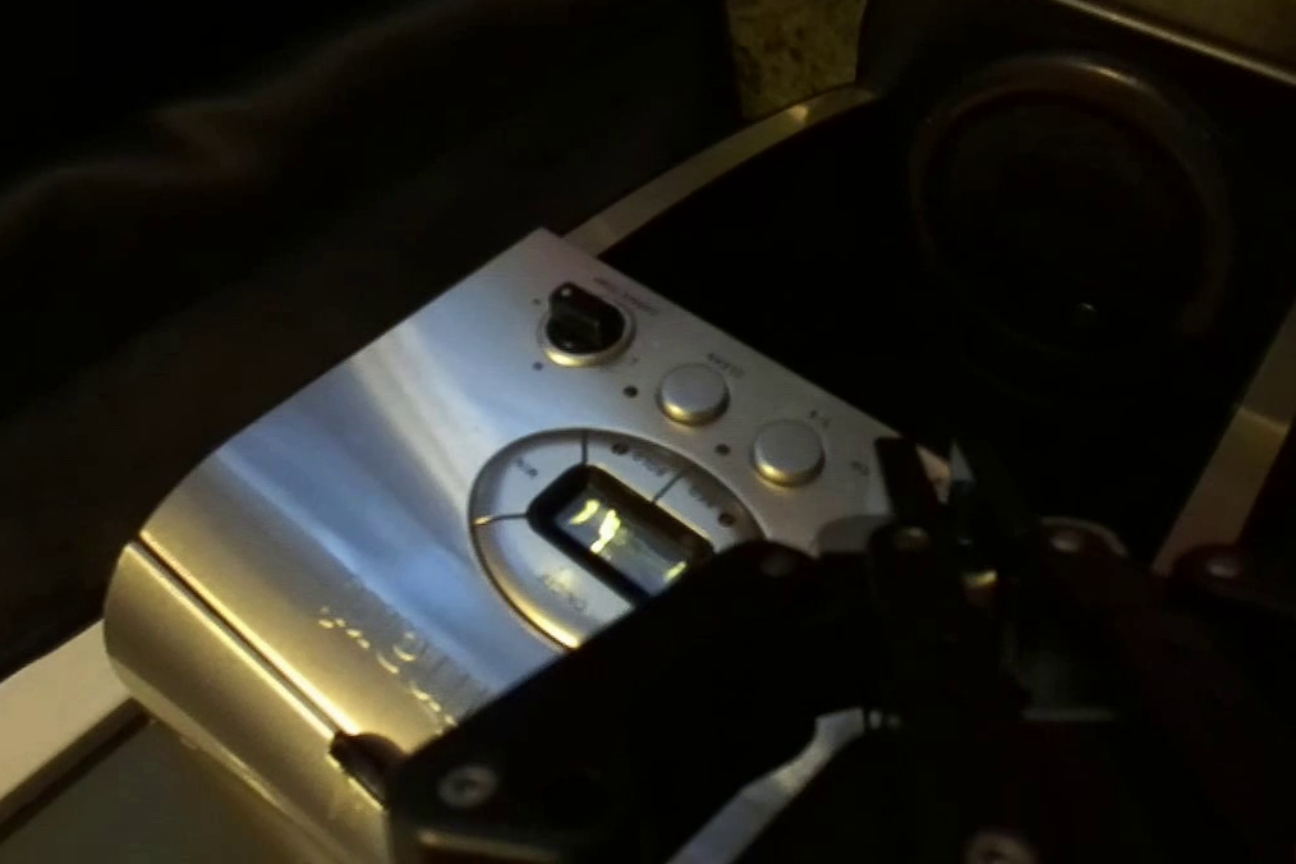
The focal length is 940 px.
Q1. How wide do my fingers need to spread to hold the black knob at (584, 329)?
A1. 1.7 cm.

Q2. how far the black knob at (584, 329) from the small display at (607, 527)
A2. 4.6 cm.

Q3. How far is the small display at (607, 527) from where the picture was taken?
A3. 18.7 cm.

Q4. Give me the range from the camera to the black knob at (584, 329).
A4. 20.5 cm.

